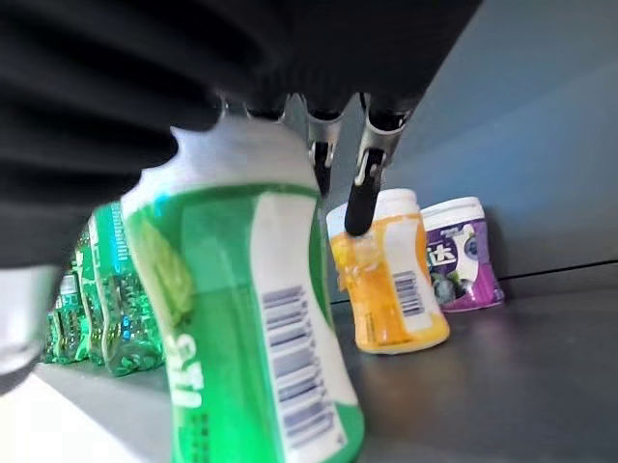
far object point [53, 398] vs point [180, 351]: point [53, 398]
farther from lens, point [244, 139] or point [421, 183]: point [421, 183]
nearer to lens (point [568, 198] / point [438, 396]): point [438, 396]
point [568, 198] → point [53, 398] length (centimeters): 40.9
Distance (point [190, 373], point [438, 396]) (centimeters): 7.2
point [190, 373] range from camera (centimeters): 6.2
